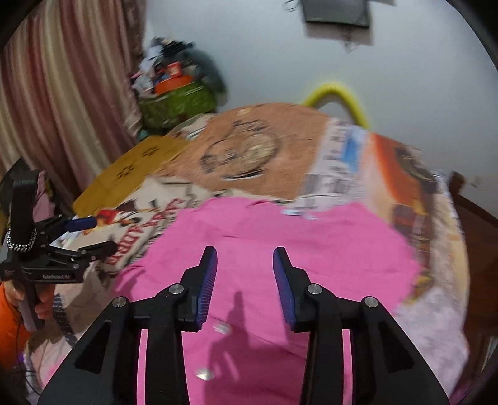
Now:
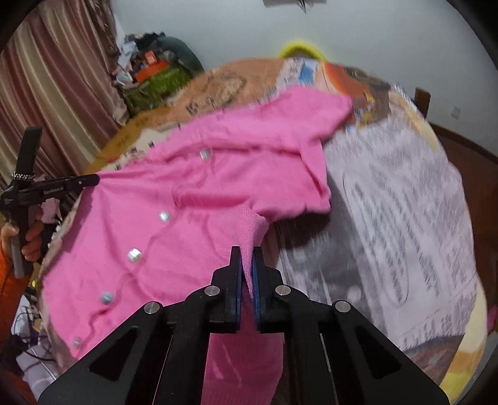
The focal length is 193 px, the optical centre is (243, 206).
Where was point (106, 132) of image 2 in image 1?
[115, 140]
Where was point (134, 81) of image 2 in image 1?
[152, 91]
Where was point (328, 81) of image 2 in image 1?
[376, 168]
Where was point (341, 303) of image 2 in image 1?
on the gripper
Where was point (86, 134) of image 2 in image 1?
[94, 138]
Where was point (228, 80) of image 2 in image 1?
[258, 134]
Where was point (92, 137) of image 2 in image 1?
[99, 142]
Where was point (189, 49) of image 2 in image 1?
[216, 67]
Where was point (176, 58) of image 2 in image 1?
[202, 74]
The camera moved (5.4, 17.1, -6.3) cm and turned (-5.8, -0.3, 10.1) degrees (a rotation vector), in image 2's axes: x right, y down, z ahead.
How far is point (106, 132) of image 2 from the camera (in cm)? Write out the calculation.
Match in image 1: (115, 140)
Lens distortion: too large to triangulate
Estimated depth ≈ 132.6 cm
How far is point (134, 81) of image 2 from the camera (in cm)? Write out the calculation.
Match in image 1: (152, 91)
Lens distortion: too large to triangulate
Estimated depth ≈ 120.2 cm
